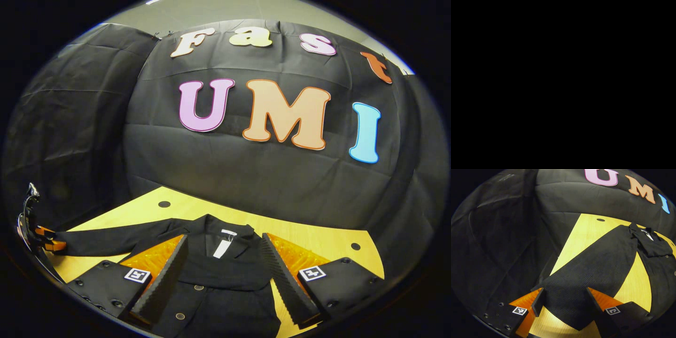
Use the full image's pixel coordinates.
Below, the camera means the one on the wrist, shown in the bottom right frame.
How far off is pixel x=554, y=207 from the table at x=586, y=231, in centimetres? Looks like 48.6 cm.
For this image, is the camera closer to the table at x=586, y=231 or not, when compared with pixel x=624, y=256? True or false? false
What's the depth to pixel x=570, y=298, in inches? 4.6 in from the camera.
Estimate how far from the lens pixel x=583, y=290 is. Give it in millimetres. The depth is 126 mm.
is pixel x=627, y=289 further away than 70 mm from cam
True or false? true
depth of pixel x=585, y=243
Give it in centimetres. Estimated at 23.7 cm.
